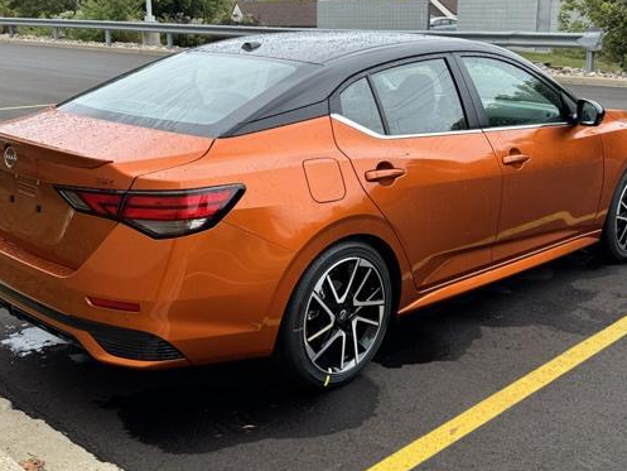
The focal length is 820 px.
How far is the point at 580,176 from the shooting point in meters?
4.97

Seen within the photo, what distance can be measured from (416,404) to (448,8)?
251ft

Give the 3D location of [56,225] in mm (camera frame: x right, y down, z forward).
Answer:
(-1054, -42, 3369)

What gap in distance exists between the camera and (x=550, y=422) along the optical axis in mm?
3559

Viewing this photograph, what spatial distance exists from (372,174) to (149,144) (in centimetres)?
102

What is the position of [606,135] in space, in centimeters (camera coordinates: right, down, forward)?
(185, -63, 517)

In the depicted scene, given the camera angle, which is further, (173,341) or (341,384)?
(341,384)

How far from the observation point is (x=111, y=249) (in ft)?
10.4

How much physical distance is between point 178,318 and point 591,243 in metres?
3.16

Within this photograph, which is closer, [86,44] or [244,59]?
[244,59]

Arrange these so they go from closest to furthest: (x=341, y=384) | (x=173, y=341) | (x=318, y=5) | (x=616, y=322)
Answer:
(x=173, y=341) → (x=341, y=384) → (x=616, y=322) → (x=318, y=5)

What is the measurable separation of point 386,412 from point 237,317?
0.83m

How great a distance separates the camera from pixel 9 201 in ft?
11.9

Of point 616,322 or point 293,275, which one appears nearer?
point 293,275

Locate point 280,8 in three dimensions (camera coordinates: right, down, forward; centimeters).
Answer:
(-295, -2045, 7335)

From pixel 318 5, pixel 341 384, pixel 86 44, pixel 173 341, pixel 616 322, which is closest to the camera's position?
pixel 173 341

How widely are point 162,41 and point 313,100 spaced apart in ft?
105

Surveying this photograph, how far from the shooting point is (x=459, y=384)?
3918 mm

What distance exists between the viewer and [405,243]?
3942 mm

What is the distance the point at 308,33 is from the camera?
4.78 meters

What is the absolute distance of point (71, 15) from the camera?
38.3m

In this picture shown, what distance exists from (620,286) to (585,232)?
1.29ft

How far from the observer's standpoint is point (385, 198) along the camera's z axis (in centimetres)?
378
